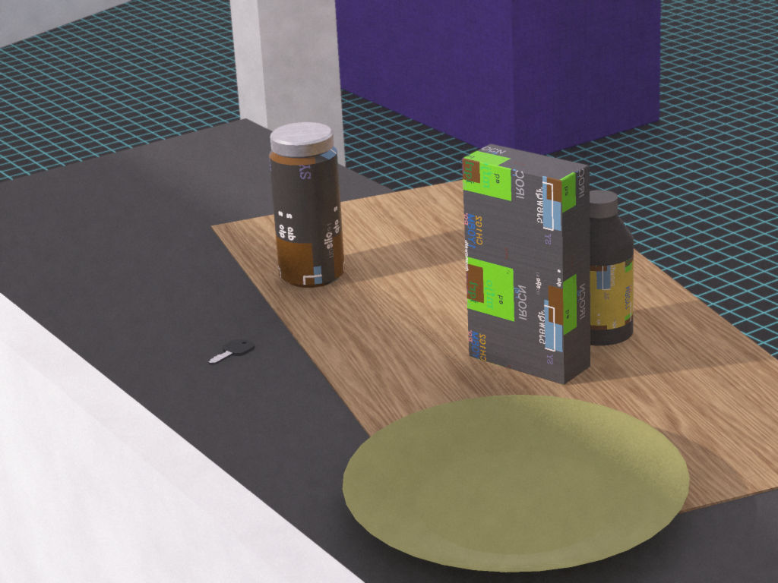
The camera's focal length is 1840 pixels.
Is the separation between the box at pixel (528, 262) and the camera under 1.1 m? (Y/N)
N
Estimate the camera's range to pixel (681, 45). Use a full sentence.
Pixel (681, 45) sits 5.13 m from the camera.
If I'm looking through this camera, how far away is the key at pixel (233, 350)? Use a full sentence.
The camera sees the key at pixel (233, 350) at a depth of 1.58 m.
